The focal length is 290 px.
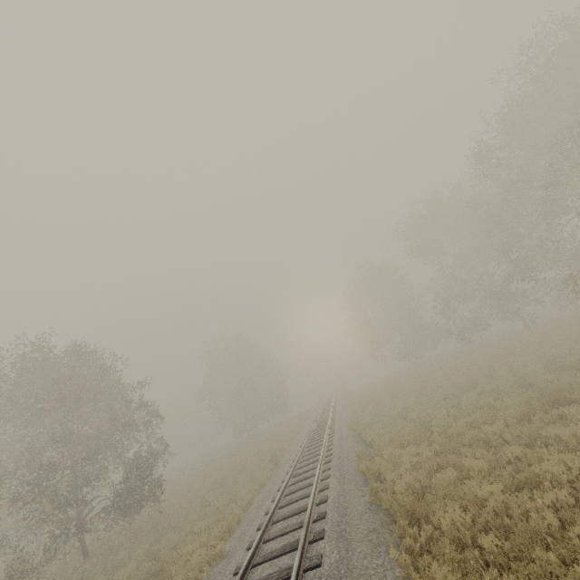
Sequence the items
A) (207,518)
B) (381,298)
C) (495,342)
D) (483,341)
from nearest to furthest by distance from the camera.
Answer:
(207,518), (495,342), (483,341), (381,298)

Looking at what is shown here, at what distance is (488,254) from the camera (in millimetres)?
29891

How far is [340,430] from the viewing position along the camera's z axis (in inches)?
792

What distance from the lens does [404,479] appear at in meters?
8.69

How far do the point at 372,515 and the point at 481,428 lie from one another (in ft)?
18.7

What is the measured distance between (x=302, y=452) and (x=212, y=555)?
9052 mm

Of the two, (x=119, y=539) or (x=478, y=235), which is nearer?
(x=119, y=539)

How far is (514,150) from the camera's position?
22.1 metres

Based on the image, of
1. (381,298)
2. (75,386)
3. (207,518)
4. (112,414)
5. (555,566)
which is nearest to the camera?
(555,566)

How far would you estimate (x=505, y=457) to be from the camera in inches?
303

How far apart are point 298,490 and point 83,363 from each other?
1461cm

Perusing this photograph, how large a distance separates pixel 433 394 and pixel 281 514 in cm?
1336

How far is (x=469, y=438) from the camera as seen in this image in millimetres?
9727

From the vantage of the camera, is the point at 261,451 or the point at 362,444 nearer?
the point at 362,444

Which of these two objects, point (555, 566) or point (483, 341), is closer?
point (555, 566)

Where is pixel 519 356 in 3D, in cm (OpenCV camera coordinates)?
(1547, 449, 1953)

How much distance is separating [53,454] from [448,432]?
113 ft

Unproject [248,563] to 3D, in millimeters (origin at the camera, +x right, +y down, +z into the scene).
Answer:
(-1038, 6879, 7301)

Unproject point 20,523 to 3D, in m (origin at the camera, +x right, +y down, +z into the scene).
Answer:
(-15.01, 12.99, 16.14)

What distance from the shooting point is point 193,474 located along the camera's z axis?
31.9m

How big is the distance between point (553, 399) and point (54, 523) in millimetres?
20870
